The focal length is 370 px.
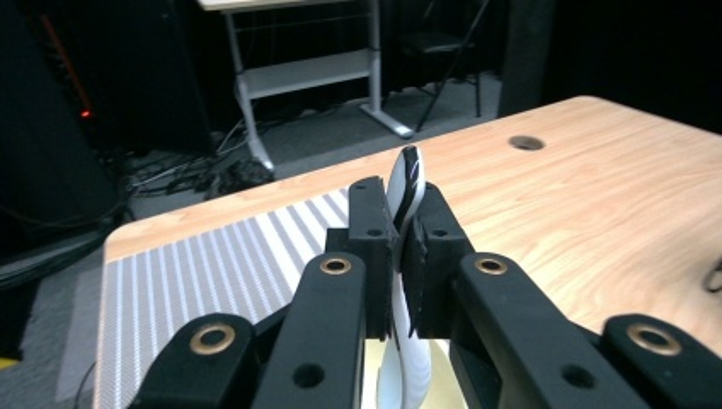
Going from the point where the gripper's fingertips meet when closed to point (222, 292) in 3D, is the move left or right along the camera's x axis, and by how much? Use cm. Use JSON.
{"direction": "left", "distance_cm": 13.5}

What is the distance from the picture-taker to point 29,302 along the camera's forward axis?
1.241 m

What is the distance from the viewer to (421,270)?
3.23 inches

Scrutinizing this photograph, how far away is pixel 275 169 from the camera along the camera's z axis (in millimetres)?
1891

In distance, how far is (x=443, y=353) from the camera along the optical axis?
24.0cm

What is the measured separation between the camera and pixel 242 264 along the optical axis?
0.361 metres

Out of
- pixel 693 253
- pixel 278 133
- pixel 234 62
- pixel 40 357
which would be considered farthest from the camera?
pixel 278 133

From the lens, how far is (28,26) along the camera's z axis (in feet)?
3.820

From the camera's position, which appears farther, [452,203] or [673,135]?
[673,135]

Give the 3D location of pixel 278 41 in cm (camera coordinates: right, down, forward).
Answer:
(-47.4, -93.4, 211.1)

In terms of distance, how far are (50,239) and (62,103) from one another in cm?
55.2

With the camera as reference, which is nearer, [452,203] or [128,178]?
[452,203]

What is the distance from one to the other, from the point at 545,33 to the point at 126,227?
1.560 metres

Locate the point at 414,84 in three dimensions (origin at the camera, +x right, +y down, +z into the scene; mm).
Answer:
(382, -860, 2638)

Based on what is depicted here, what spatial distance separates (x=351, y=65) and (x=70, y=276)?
1675mm

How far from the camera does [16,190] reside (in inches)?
51.99

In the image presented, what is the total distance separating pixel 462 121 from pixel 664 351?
228.4cm

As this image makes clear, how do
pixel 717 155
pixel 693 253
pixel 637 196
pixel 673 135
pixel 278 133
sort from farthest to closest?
pixel 278 133
pixel 673 135
pixel 717 155
pixel 637 196
pixel 693 253

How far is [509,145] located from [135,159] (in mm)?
2151

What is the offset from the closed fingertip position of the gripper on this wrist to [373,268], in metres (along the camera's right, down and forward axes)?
(-0.007, 0.007, -0.032)

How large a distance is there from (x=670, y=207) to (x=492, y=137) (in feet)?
0.773

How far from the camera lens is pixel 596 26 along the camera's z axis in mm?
1288

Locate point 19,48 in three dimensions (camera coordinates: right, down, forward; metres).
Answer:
(-1.083, -0.496, 1.167)

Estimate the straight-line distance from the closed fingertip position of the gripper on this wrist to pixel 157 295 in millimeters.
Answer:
303

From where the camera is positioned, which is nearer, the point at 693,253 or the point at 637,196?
the point at 693,253

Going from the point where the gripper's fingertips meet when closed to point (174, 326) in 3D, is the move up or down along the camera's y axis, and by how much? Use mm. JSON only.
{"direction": "down", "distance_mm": 94}

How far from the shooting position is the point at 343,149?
2030 mm
